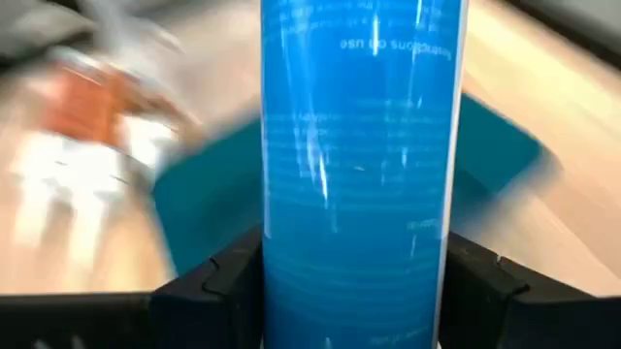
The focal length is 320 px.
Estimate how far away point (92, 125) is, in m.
0.361
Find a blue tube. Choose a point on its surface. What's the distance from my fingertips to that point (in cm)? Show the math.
Where the fingertips would meet: pixel (343, 230), depth ~ 10.9 cm
Blue tube: pixel (363, 54), depth ~ 5.8 cm
Ahead = object depth - fingertip depth = 5.8 - 10.9 = -5.1 cm
Right of the fingertips ~ -0.1 cm
Down from the fingertips ~ -4.1 cm
Straight-line distance = sqrt(ahead**2 + right**2 + down**2) = sqrt((-5.1)**2 + (-0.1)**2 + (-4.1)**2) = 6.5 cm
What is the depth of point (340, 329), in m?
0.066
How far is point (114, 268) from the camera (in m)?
0.303
